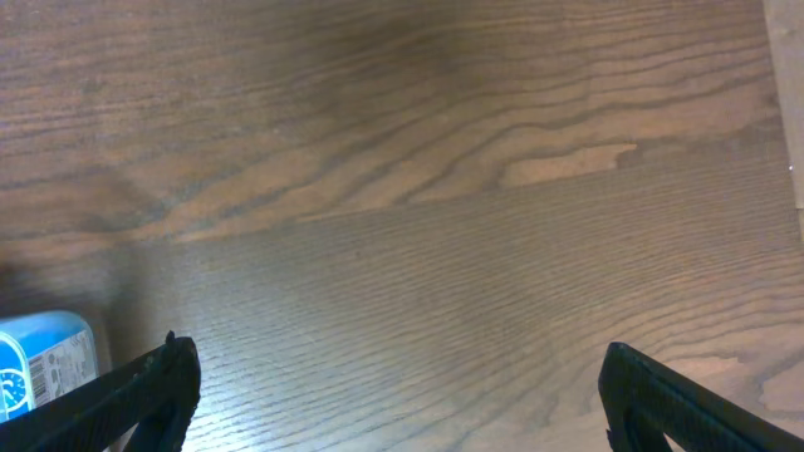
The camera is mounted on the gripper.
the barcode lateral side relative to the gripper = Left
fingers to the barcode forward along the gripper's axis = 76 millimetres
